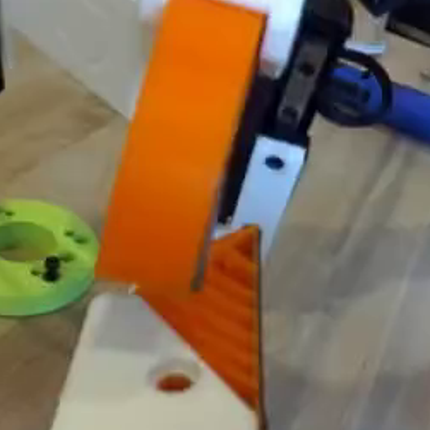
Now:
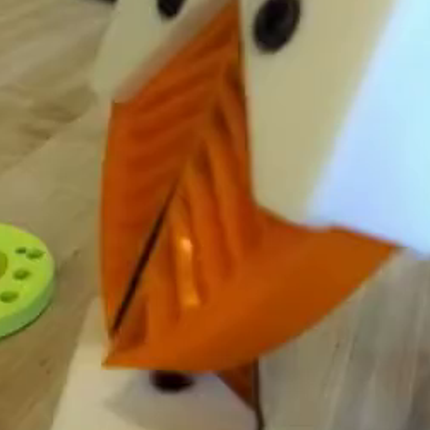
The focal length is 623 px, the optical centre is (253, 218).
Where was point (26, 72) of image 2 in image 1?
hidden
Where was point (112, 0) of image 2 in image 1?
hidden
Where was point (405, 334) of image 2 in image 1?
out of view
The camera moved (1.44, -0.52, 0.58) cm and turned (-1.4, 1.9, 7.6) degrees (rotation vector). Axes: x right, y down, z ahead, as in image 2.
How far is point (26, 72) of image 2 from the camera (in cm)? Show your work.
Same point in image 1: hidden, so can't triangulate
Depth by eye ≈ 61.3 cm
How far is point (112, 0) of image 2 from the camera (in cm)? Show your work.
Same point in image 1: hidden, so can't triangulate
Depth by eye ≈ 79.8 cm
